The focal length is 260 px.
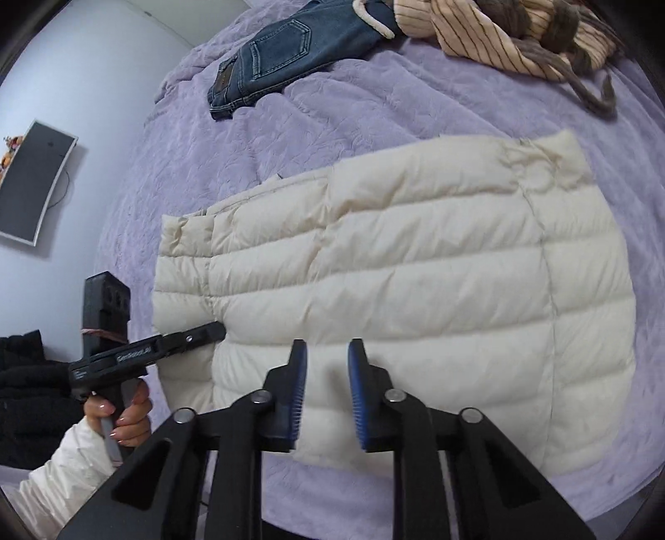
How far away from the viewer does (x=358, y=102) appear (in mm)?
273

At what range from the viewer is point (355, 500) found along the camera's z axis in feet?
0.523

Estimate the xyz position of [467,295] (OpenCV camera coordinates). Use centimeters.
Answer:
(7.4, 0.7, 12.0)

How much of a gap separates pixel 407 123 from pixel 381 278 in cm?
21.3

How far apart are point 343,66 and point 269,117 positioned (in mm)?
148

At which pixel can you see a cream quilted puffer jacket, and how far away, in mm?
(395, 270), 142 mm

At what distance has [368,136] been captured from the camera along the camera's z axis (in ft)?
0.817

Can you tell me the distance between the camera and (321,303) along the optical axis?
0.522 feet

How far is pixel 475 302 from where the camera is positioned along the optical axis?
0.118m

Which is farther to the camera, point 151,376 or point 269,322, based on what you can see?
point 151,376

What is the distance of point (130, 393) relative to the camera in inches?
5.96

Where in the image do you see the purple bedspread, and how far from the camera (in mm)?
(333, 121), 278 mm

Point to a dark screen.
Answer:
(33, 182)

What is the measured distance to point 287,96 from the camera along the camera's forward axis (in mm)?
334

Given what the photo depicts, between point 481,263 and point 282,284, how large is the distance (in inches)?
5.16

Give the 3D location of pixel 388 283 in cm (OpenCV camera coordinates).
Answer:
(3.5, 0.1, 14.1)

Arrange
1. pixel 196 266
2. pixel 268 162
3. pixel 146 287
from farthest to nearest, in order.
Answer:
pixel 146 287, pixel 268 162, pixel 196 266

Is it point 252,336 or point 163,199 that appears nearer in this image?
point 252,336

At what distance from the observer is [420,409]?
0.070 m

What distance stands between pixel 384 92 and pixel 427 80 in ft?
0.211
